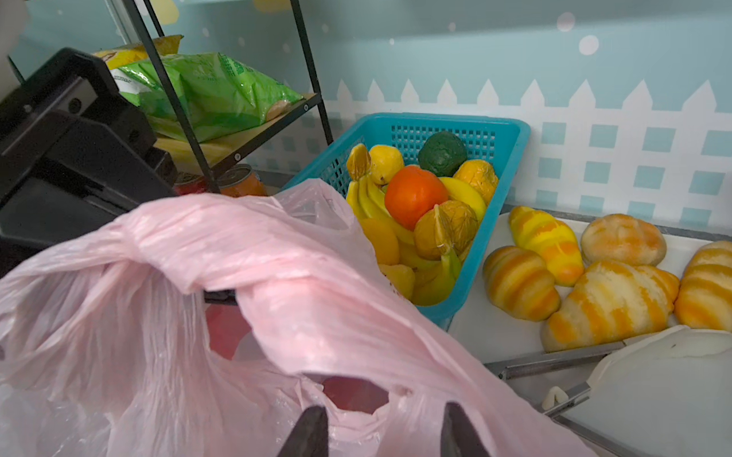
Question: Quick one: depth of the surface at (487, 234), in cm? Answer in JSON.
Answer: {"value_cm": 35.3}

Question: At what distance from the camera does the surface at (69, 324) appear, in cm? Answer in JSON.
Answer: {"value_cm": 12.5}

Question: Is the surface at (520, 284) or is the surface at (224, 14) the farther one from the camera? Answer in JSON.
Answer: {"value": "surface at (224, 14)"}

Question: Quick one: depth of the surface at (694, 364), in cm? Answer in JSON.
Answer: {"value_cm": 32.7}

